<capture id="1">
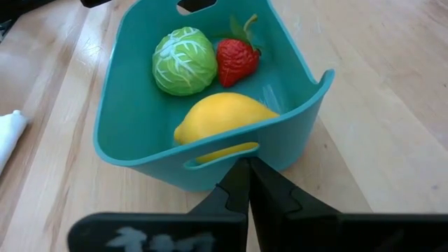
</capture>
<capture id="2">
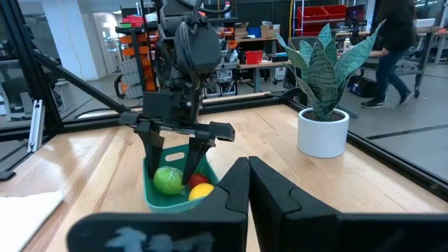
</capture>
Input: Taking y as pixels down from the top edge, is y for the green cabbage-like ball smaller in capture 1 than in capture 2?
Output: Yes
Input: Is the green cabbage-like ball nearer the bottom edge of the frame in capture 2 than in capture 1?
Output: Yes
